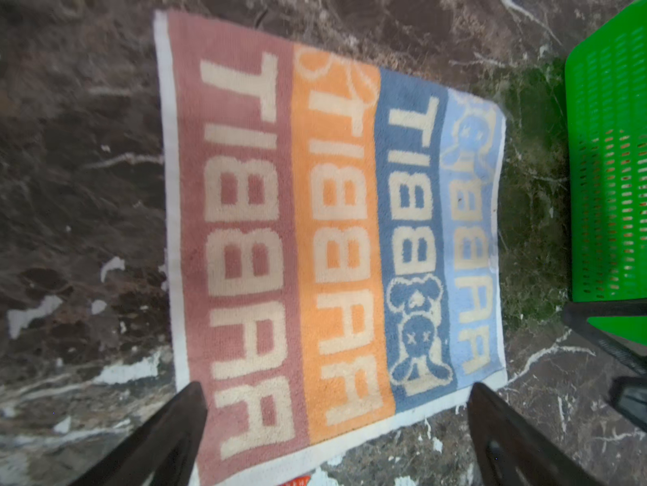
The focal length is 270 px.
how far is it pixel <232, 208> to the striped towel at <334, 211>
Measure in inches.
2.5 in
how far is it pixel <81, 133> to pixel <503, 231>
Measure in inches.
12.9 in
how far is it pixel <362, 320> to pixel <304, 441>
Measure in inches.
3.0 in
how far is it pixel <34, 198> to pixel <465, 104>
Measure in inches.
11.3 in
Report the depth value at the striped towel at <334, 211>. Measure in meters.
0.184 m
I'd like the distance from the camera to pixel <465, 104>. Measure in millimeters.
227 mm
